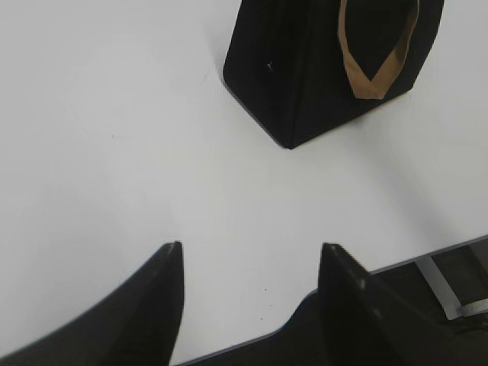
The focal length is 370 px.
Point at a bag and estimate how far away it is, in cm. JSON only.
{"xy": [305, 69], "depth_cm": 39.2}
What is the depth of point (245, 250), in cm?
37.3
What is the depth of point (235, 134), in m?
0.465
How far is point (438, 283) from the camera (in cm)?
40.1
